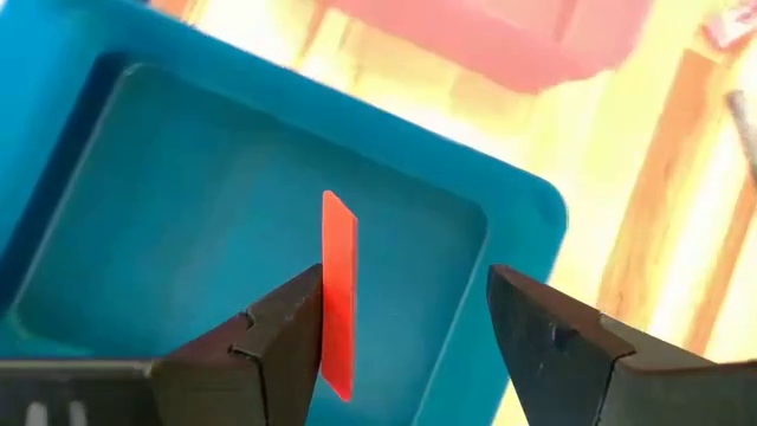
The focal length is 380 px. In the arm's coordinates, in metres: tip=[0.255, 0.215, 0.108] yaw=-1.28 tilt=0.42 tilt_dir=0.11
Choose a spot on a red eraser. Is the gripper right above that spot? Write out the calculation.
Red eraser: at (340, 290)
Spot straight below the gripper: (383, 260)
Gap right in the picture ≈ -0.021 m
Gap up in the picture ≈ 0.000 m
Picture right, in the arm's axes = (cos(yaw), sin(yaw)) = (cos(-1.28), sin(-1.28)) = (0.287, -0.958)
Picture up, in the arm's axes = (-sin(yaw), cos(yaw)) = (0.958, 0.287)
Move = gap right × picture right + gap up × picture up = -0.021 × (0.287, -0.958) + 0.000 × (0.958, 0.287) = (-0.006, 0.020) m
Goal = tip + move = (0.255, 0.215) + (-0.006, 0.020) = (0.249, 0.235) m
Length of the move = √((-0.006)² + 0.020²) = 0.021 m
Lined up (within 0.02 m)? 0.021 ≥ 0.02, so no
